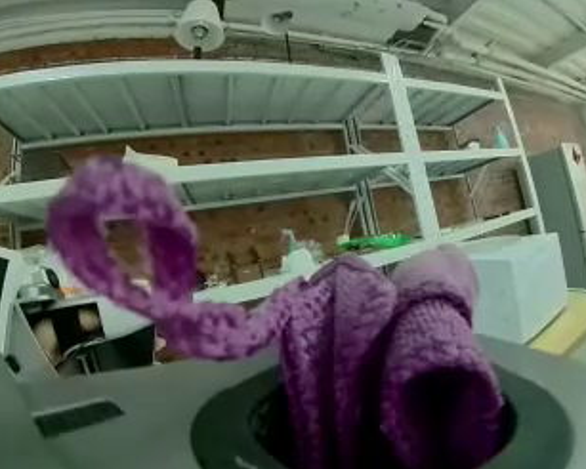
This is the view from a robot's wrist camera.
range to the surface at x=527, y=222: 225 cm
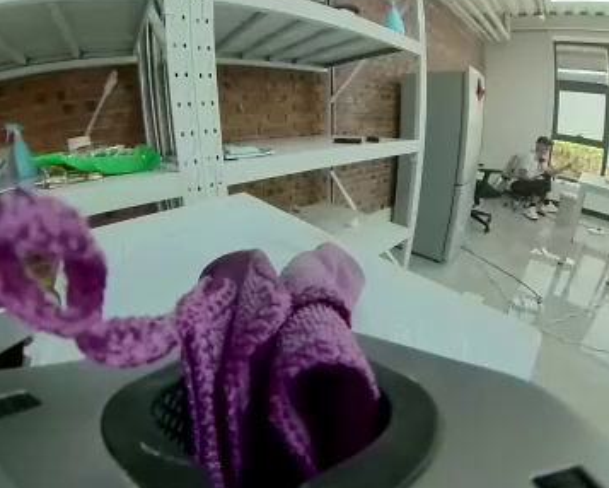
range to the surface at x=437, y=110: 165 cm
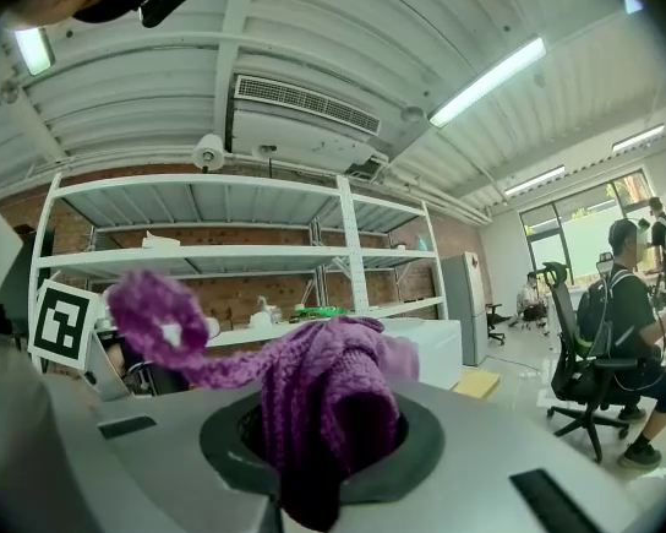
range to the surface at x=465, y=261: 213 cm
